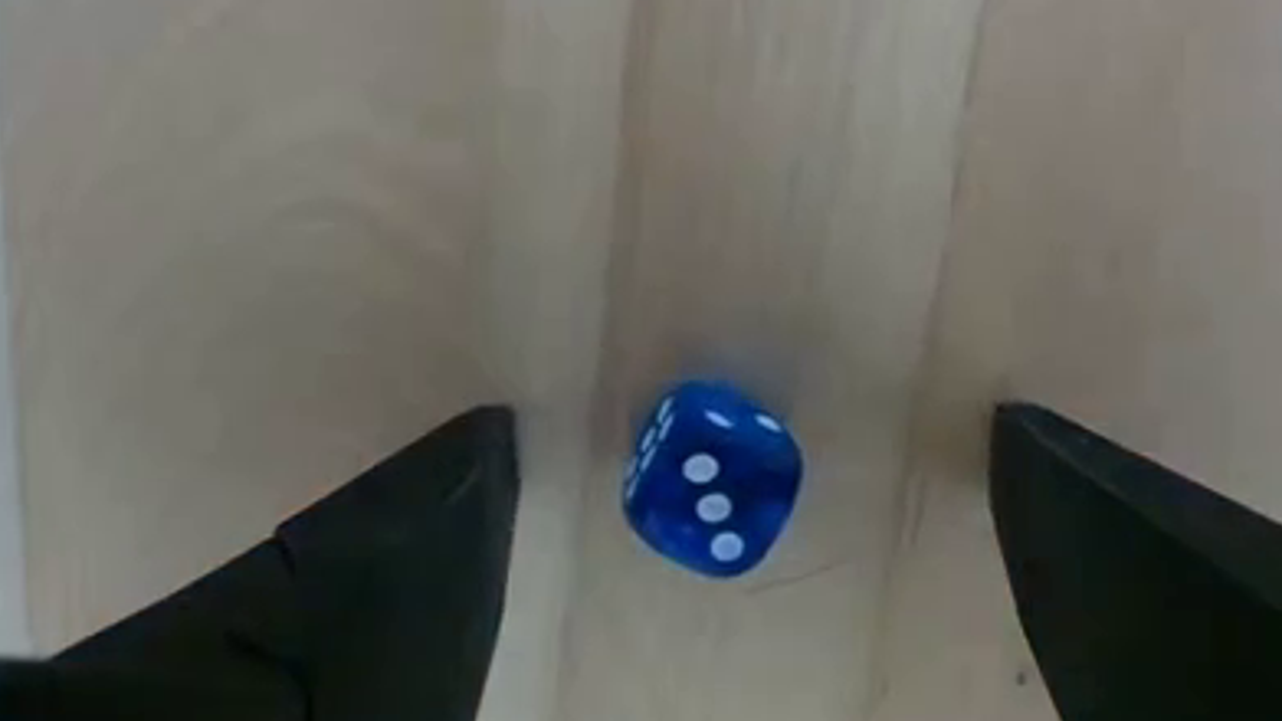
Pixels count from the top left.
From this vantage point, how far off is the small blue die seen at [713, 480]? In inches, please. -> About 4.0 in
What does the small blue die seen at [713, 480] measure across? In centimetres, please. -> About 1.7 cm
